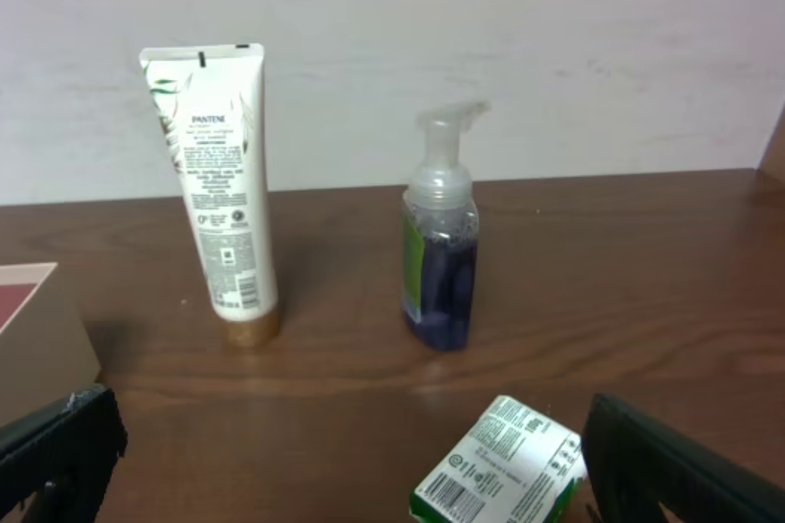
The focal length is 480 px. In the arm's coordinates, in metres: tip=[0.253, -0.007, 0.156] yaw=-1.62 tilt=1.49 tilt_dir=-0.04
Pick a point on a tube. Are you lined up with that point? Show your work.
Tube: pixel (205, 79)
Where the gripper would land if lowered straight down: below the image
Error right in the image: about -0.082 m
Error up in the image: about 0.232 m
Image right, in the arm's axes = (cos(yaw), sin(yaw)) = (cos(-1.62), sin(-1.62)) = (-0.049, -0.999)
Image up, in the arm's axes = (-sin(yaw), cos(yaw)) = (0.999, -0.049)
Move = error right * image right + error up * image up = -0.082 * (-0.049, -0.999) + 0.232 * (0.999, -0.049) = (0.236, 0.071) m
Target = tip + move = (0.253, -0.007) + (0.236, 0.071) = (0.489, 0.064) m
Distance to move = sqrt(0.236^2 + 0.071^2) = 0.246 m
Lined up (within 0.02 m)? 0.246 >= 0.02, so no
